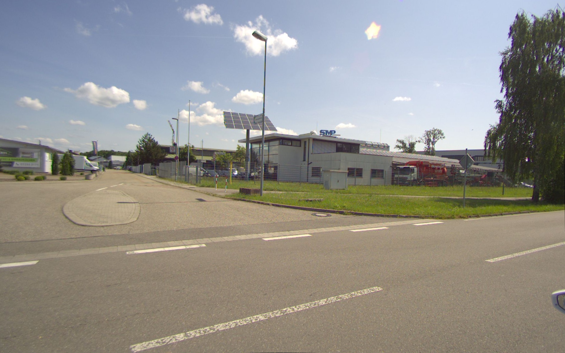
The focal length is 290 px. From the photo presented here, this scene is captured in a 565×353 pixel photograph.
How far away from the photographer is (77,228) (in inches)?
295

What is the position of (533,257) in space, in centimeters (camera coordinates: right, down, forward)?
(508, 155, 591)

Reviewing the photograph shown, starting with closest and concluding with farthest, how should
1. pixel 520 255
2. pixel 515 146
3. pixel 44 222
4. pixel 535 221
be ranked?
pixel 520 255 < pixel 44 222 < pixel 535 221 < pixel 515 146

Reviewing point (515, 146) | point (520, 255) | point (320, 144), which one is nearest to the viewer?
point (520, 255)

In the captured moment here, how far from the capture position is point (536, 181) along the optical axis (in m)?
22.3

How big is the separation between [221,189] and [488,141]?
78.7 ft

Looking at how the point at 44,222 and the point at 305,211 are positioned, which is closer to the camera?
the point at 44,222

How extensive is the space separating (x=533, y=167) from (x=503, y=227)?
57.7ft

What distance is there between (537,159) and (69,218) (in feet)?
95.8

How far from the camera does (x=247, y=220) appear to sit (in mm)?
9405

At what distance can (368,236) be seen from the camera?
757cm

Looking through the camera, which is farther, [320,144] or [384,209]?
[320,144]

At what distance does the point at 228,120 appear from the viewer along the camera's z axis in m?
35.2

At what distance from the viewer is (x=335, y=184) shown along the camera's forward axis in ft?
86.1

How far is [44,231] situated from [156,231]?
8.25 feet

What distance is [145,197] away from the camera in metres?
13.7

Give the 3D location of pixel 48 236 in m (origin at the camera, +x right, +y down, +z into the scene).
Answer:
(-5.43, 1.27, 6.66)

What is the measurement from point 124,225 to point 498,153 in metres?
27.2

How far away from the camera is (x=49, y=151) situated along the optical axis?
5151cm

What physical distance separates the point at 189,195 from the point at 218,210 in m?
5.11

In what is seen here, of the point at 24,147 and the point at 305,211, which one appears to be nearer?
the point at 305,211

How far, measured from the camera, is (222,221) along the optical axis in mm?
9016

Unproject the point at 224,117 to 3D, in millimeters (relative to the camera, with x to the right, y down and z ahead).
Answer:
(-7436, -7290, 35998)
